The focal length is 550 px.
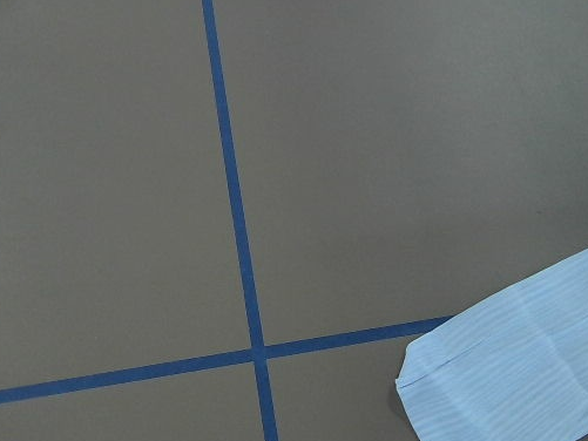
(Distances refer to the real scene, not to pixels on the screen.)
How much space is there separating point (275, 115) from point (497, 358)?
278 millimetres

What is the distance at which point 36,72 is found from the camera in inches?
19.59

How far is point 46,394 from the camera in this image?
0.403 meters

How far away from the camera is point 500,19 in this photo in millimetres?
548

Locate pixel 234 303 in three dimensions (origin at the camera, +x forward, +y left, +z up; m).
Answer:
(0.436, 0.048, -0.067)

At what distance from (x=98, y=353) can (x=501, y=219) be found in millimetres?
351

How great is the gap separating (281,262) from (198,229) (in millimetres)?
74

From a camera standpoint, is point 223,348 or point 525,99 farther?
point 525,99

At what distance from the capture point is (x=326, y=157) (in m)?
0.485

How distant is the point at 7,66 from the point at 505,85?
18.16 inches

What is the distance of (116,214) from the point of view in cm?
45.5

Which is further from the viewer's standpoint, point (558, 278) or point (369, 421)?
point (558, 278)

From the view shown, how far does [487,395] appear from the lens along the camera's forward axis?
0.421m

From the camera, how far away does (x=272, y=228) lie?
0.460 meters

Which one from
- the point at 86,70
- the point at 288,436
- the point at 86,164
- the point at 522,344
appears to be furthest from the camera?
the point at 86,70

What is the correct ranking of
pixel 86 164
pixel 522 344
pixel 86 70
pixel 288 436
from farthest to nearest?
pixel 86 70 → pixel 86 164 → pixel 522 344 → pixel 288 436

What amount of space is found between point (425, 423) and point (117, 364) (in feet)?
0.784

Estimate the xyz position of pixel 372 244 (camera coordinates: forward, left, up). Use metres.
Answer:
(0.460, -0.066, -0.020)

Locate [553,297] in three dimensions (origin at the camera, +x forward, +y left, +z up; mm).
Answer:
(453, -214, -64)

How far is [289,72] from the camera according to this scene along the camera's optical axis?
51.3cm

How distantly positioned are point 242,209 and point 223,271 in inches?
2.22

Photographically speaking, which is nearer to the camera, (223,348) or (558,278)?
(223,348)

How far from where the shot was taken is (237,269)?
0.445 m
